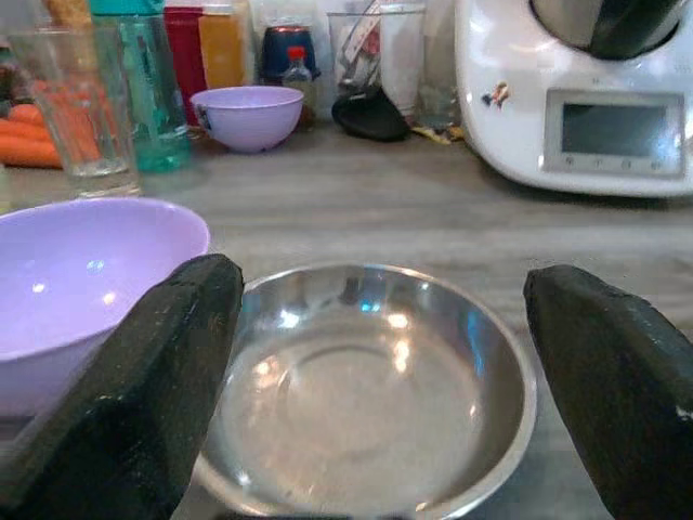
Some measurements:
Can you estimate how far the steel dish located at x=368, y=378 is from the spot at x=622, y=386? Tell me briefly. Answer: Approximately 0.164 meters.
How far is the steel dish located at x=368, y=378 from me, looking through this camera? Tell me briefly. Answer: Roughly 0.221 meters.
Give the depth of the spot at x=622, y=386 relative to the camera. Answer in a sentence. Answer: That's 0.066 meters.
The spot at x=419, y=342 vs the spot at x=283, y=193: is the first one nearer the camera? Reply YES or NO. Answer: YES
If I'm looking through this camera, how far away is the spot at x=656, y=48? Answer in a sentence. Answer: It's about 0.421 meters away.
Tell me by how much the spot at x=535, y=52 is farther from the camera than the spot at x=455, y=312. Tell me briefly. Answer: 0.200 meters.
